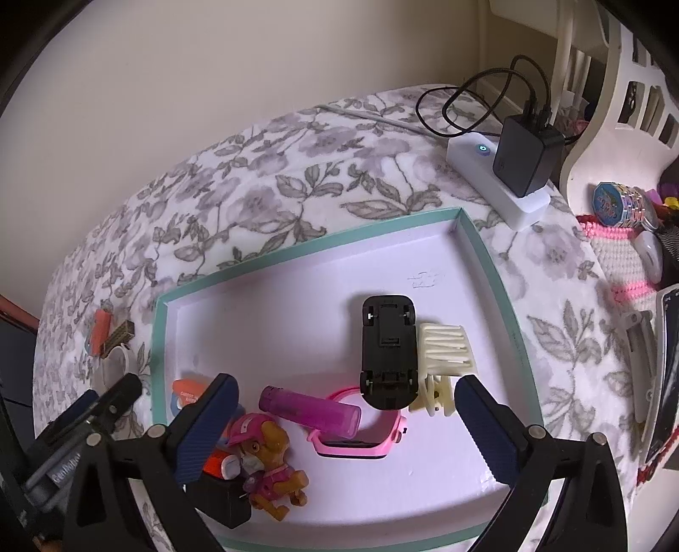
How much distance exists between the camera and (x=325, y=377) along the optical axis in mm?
183

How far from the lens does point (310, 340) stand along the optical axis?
7.71 inches

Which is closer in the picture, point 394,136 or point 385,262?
point 385,262

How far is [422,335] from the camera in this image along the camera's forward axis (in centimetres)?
14.7

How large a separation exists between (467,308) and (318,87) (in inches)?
16.23

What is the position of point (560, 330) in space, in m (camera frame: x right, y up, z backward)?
(0.175, -0.025, -0.157)

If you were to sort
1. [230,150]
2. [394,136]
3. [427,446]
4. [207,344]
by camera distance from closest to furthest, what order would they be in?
[427,446], [207,344], [394,136], [230,150]

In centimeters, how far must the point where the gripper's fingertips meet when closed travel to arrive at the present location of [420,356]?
4.0

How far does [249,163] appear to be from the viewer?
0.306m

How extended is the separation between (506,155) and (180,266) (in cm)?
34.9

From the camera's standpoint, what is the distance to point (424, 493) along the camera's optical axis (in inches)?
5.40

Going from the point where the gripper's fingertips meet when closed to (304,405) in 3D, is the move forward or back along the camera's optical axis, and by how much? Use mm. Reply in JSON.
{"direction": "forward", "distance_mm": 25}

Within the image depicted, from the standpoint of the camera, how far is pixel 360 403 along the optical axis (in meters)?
0.171

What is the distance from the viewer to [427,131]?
0.262 meters

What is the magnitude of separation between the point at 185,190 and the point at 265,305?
0.270 metres

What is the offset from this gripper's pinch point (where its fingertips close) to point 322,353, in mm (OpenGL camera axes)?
(-17, -4, -61)

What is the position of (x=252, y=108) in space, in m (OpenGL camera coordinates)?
(-0.155, 0.322, -0.334)

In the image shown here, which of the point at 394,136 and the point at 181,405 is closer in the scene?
the point at 181,405

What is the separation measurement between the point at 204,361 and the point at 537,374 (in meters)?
0.277

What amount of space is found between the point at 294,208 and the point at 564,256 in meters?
0.271

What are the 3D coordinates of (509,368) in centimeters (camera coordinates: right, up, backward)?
(11.6, -4.9, -15.3)

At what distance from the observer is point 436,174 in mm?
235

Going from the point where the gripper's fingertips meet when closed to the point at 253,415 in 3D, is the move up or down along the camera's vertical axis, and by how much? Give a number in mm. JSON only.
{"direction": "down", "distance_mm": 42}

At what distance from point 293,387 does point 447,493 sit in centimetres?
13.9

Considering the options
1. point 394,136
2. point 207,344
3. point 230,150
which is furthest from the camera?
point 230,150

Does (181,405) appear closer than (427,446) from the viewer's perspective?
No

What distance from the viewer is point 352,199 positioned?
0.242 meters
